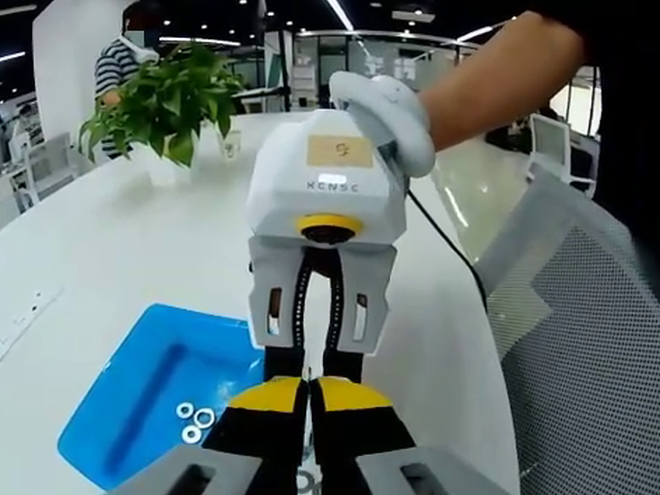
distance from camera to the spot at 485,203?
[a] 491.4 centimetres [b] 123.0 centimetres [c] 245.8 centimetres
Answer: c
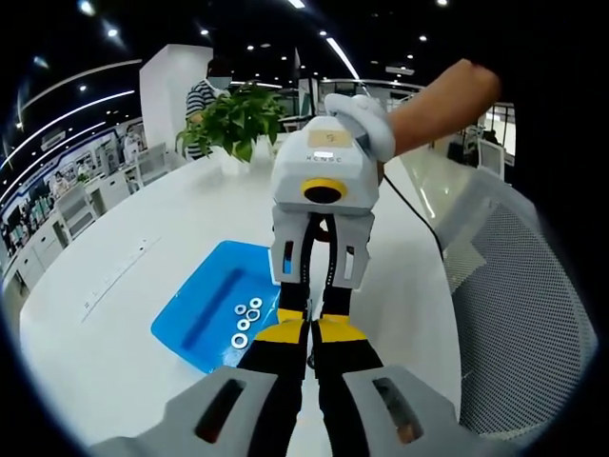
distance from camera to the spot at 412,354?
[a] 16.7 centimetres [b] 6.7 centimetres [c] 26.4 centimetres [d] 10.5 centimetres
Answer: a
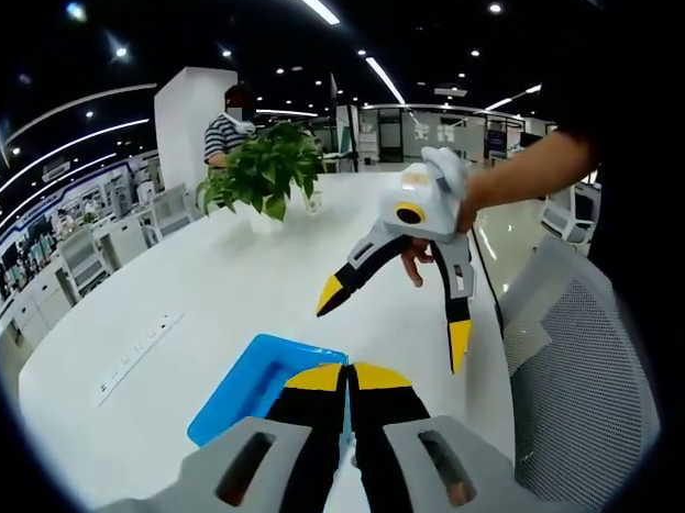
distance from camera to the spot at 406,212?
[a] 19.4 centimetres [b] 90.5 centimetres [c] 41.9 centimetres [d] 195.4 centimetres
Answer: a
